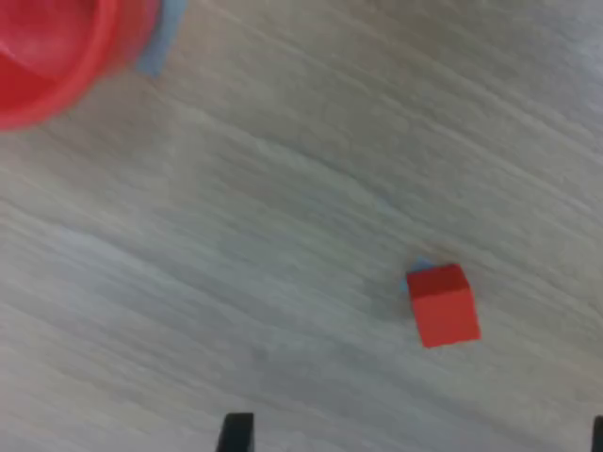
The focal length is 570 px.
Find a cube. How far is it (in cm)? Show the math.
Position in the image: (440, 292)
Edge pixels: (435, 267), (451, 343)
Size in pixels = sqrt((451 - 435)**2 + (343 - 267)**2) = 78 px
Actual size ~ 3.5 cm
Depth = focal length * actual size / size in pixels = 570 * 3.5 / 78 = 25.6 cm
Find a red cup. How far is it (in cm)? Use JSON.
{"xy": [59, 44], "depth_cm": 23.7}
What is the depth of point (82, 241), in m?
0.274
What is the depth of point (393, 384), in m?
0.291
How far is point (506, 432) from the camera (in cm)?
29.7
